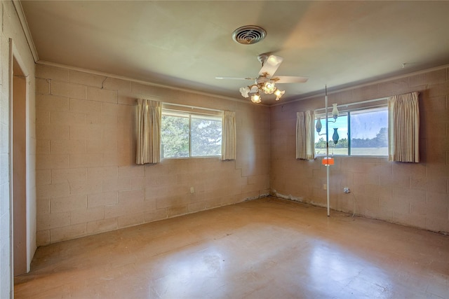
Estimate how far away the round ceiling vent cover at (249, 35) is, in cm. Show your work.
Edge pixels: (231, 34), (266, 34)
Actual size ≈ 36.2 cm
Size in pixels = 266 - 231 = 35 px
Focal length ≈ 210 px
Depth = focal length * actual size / size in pixels = 210 * 36.2 / 35 = 217.2 cm
